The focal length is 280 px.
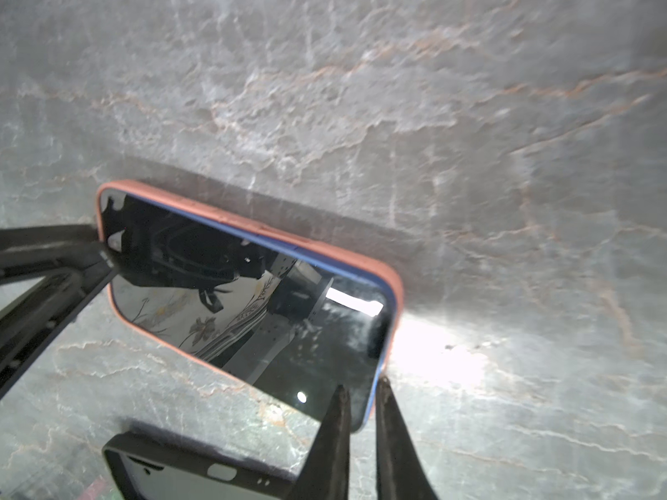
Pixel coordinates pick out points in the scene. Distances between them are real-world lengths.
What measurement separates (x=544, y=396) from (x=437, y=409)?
1.67 inches

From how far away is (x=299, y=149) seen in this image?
0.112 metres

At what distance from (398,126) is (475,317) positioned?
7.3 centimetres

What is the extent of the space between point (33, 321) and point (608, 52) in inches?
8.67

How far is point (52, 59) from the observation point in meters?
0.146

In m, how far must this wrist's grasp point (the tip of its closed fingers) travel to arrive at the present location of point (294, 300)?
0.043

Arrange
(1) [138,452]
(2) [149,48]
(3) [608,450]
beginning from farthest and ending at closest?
1. (1) [138,452]
2. (2) [149,48]
3. (3) [608,450]

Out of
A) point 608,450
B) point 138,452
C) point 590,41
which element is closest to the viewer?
point 590,41

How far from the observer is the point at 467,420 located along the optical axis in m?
0.120

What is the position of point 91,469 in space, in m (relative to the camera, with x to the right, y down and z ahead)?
(-0.198, 0.169, 0.263)

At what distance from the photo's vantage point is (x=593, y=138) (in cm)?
7.6

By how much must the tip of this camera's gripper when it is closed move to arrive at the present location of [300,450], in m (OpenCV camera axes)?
(-0.026, 0.056, 0.067)

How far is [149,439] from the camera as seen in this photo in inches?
8.32

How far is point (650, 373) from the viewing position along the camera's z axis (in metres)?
0.088

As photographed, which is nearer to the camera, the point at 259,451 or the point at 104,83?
the point at 104,83

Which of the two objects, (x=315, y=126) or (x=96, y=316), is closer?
(x=315, y=126)

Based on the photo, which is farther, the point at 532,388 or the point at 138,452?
the point at 138,452

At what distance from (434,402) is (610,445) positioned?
65 millimetres

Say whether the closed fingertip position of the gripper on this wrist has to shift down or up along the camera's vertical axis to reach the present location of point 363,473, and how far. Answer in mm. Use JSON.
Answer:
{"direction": "down", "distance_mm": 62}

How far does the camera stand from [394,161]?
10.0 cm

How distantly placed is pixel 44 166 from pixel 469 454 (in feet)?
0.846

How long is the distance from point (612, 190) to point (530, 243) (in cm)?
2.7

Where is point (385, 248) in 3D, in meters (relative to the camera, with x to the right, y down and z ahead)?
(0.021, -0.001, 0.111)

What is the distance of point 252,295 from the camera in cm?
12.6

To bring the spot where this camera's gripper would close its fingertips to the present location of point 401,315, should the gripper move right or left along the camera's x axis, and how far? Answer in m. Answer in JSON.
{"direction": "right", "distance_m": 0.020}

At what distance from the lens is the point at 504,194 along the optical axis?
90mm

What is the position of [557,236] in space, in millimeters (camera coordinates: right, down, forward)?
(75, -4, 87)
